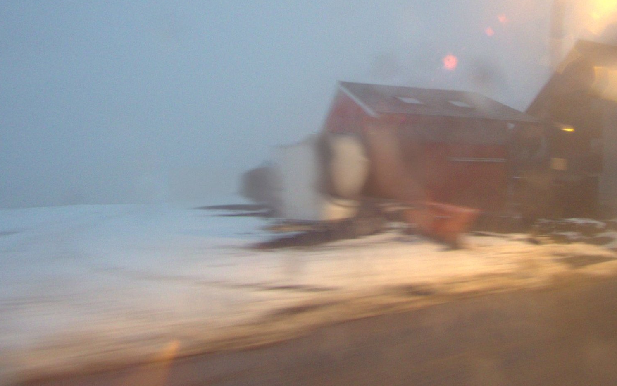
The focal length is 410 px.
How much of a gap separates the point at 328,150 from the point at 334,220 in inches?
63.2

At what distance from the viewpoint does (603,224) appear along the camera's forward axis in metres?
13.8

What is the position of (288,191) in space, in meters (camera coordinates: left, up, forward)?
(0.48, 0.03, 10.23)

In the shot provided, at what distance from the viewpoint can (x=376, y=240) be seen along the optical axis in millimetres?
9498

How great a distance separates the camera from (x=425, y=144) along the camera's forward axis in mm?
20123

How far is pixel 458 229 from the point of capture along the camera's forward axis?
27.2 feet

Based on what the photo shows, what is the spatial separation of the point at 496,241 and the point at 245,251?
5.56 metres

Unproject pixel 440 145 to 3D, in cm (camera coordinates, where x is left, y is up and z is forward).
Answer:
(-678, 232, 2033)

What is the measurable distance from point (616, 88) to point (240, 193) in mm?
24135

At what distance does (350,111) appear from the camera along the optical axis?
21735 millimetres

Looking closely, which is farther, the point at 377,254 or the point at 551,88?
the point at 551,88

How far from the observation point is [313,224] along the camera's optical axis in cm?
976

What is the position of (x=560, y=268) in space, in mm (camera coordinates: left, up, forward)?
(-3956, -1146, 6160)

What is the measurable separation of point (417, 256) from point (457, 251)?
1070mm

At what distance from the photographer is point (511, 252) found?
673 centimetres

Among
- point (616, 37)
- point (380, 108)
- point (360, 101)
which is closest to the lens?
point (616, 37)

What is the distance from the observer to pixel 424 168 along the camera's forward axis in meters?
20.1

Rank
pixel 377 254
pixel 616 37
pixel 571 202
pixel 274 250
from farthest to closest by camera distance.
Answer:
pixel 571 202
pixel 274 250
pixel 377 254
pixel 616 37

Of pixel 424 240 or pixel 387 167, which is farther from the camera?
pixel 387 167

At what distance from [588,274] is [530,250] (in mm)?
920

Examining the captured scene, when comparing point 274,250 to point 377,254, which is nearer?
point 377,254

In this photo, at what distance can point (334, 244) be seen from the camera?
938 centimetres

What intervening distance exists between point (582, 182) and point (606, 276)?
10070 millimetres
